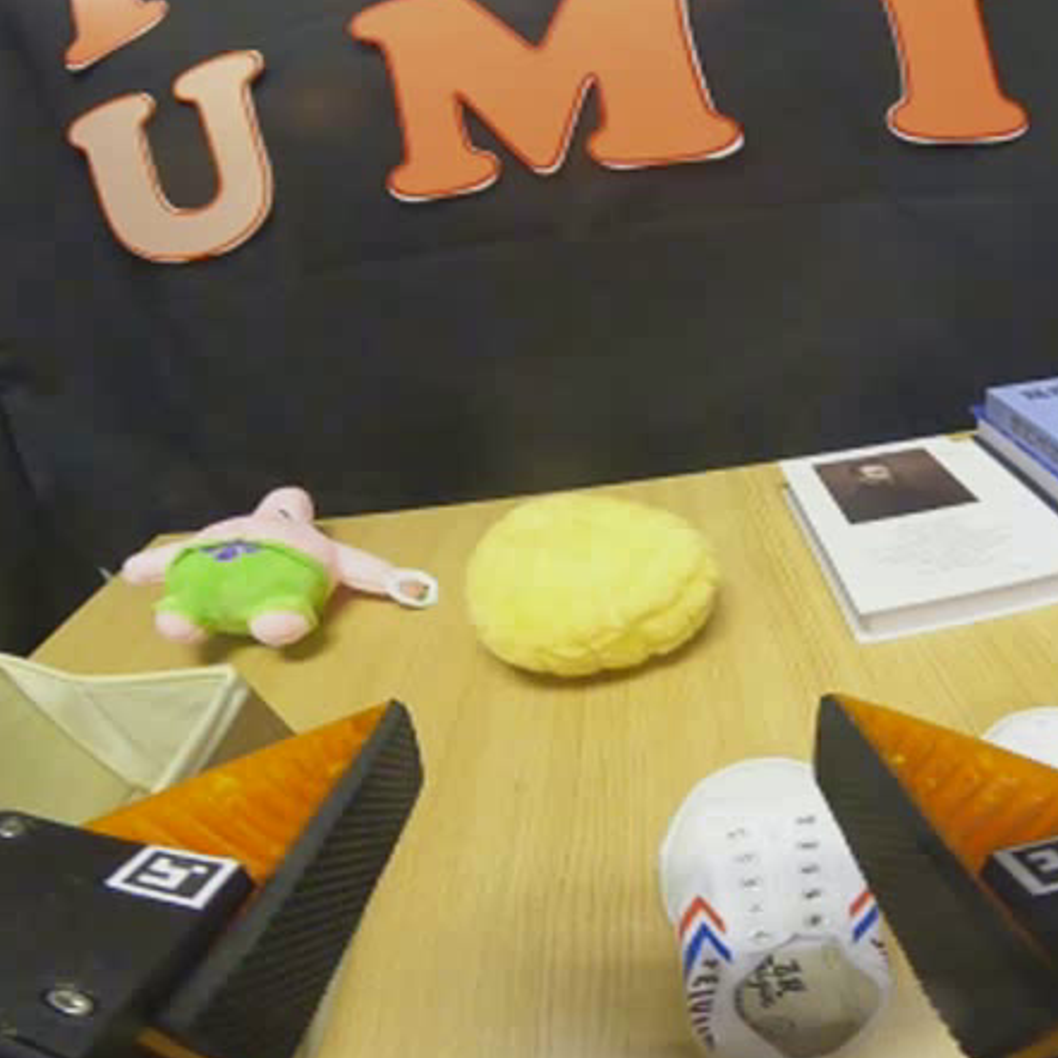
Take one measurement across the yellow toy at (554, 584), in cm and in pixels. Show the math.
Real span ≈ 15.4 cm
Edges: (465, 584), (716, 584)
Span in pixels = 716 - 465 = 251 px
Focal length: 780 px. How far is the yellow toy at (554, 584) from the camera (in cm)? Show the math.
Depth = focal length · real span / span in pixels = 780 · 15.4 / 251 = 47.9 cm
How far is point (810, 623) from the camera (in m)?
0.50
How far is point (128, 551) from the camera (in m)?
0.99
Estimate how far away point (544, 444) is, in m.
0.86
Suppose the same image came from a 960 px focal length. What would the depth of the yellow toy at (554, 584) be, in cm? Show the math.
Depth = focal length · real span / span in pixels = 960 · 15.4 / 251 = 58.9 cm
